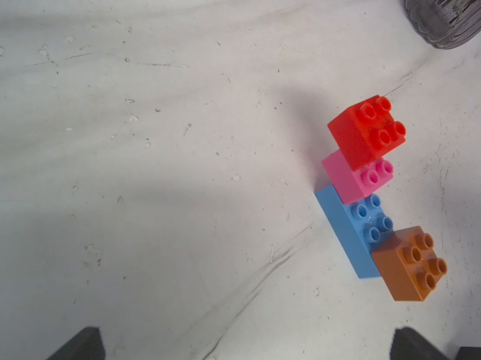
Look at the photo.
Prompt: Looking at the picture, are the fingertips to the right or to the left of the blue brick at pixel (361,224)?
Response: left

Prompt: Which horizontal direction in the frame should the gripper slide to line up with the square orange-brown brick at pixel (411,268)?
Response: right

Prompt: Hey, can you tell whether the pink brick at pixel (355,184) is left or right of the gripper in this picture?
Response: right

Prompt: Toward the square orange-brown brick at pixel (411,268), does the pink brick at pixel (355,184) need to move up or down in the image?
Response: down

